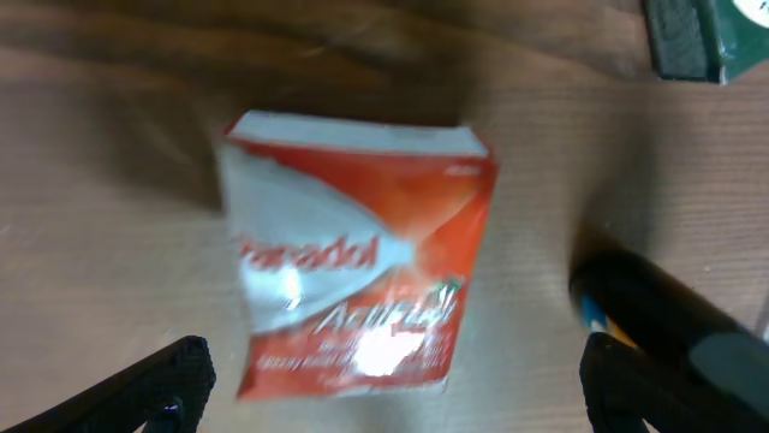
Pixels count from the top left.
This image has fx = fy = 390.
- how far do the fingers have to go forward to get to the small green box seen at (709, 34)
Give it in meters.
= 0.055
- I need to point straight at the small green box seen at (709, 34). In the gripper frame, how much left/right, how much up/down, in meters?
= right by 0.095, up by 0.070
